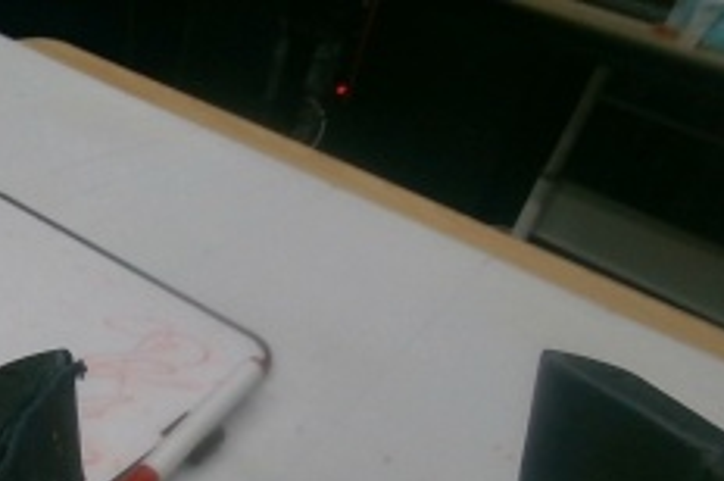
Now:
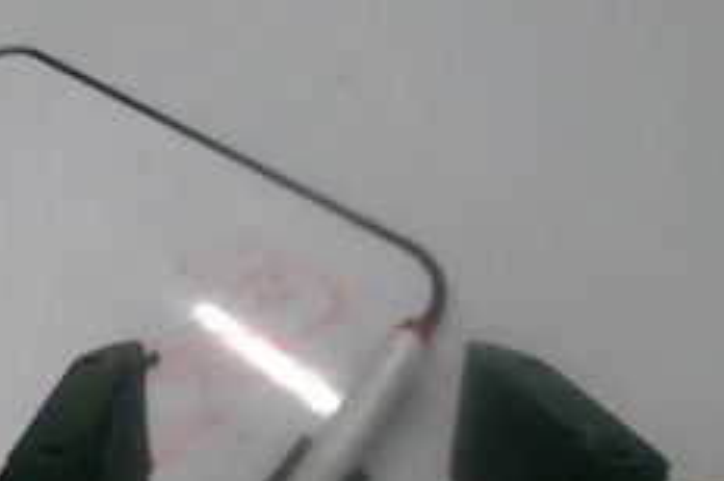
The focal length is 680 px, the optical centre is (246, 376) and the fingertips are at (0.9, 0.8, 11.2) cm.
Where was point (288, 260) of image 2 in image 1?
[176, 330]
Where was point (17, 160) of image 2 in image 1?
out of view
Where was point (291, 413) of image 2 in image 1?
[178, 401]
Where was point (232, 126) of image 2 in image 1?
[142, 260]
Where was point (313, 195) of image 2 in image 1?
[194, 302]
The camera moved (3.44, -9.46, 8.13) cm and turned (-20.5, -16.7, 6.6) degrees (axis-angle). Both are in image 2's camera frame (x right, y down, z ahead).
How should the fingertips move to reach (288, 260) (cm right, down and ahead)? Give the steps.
Match in image 1: (176, 330)
Lens distortion: small
Without the rotation = (176, 330) rotated by (20.5, 16.7, -6.6) degrees = (360, 62)
Parallax in y = 62 − 260 = -198 px
Pixels from centre = 62 − 376 = -314 px
Depth = (focal length × move down − pixels from centre × move ahead) / parallax = (680 × (-9.46) − (-314) × 8.13) / (-198) = (-6432.8 − (-2552.82)) / (-198) = -3879.98 / (-198) = 19.6 cm
Right of the camera = (x − centre x) × depth / focal length = (288 − 246) × 19.6 / 680 = 1.2 cm
Down from the camera = (y − centre y) × depth / focal length = (260 − 376) × 19.6 / 680 = -3.3 cm
Offset = (right, down, depth) − fingertips = (1.2, -3.3, 19.6) − (0.9, 0.8, 11.2) = (0.3, -4.1, 8.4) cm
Between the fingers? no
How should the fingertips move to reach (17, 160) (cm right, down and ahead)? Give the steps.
Match in image 1: out of view, so can't triangulate
Depth by eye ≈ 22.8 cm
Right of the camera = (x − centre x) × depth / focal length = (17 − 246) × 22.8 / 680 = -7.7 cm
Down from the camera = (y − centre y) × depth / focal length = (160 − 376) × 22.8 / 680 = -7.2 cm
Offset = (right, down, depth) − fingertips = (-7.7, -7.2, 22.8) − (0.9, 0.8, 11.2) = (-8.6, -8.0, 11.6) cm
Between the fingers? no
